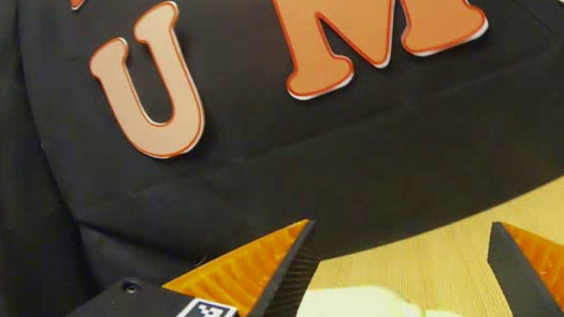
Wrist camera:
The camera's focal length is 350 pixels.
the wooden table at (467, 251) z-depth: 21.3 in
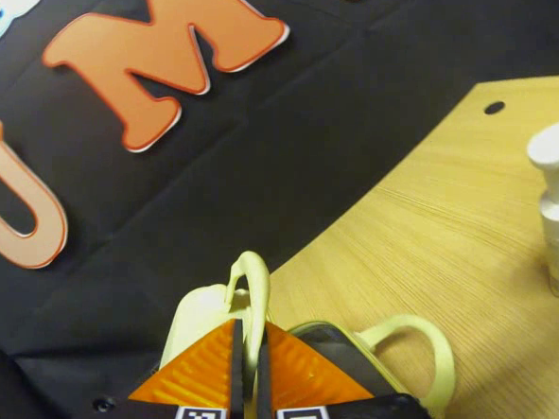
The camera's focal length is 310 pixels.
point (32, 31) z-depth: 13.9 in
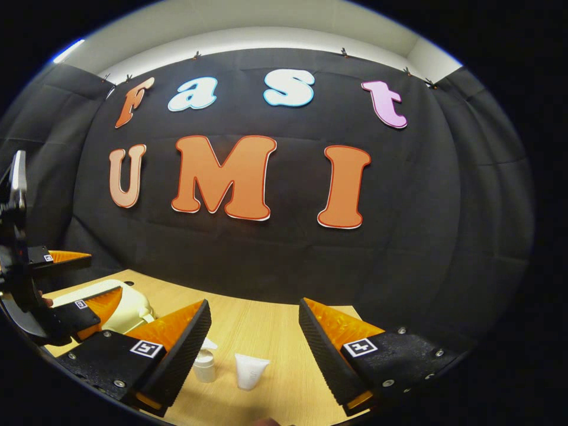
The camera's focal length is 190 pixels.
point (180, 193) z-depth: 23.6 in
